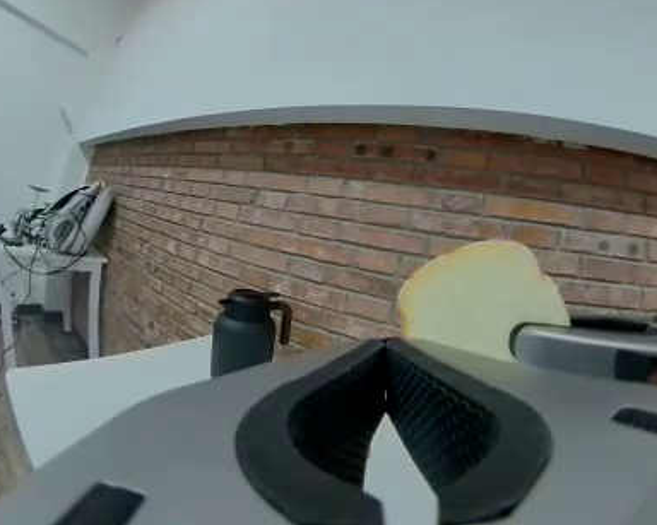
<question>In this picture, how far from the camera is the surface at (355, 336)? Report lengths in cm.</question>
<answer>It's about 65.0 centimetres away.</answer>
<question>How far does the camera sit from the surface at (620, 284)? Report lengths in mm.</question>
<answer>Maybe 360 millimetres.</answer>
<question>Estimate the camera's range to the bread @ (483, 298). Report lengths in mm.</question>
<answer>Around 136 millimetres.</answer>
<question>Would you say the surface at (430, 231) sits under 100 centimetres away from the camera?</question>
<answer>yep</answer>
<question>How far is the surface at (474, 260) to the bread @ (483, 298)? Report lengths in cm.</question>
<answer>Roughly 2.4 centimetres in a straight line.</answer>
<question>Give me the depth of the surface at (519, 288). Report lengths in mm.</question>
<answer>125 millimetres from the camera.</answer>
